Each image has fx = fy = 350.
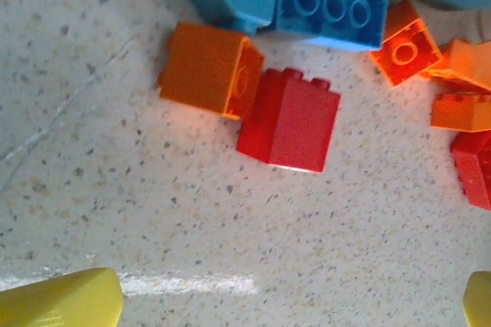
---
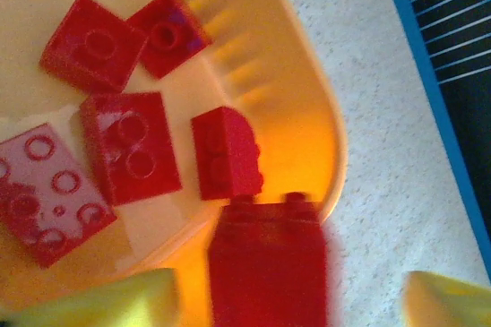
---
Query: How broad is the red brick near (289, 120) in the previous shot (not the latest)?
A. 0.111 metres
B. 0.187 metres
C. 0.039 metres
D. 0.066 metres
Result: C
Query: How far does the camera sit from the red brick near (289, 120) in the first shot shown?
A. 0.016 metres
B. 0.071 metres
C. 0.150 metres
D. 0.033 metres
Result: C
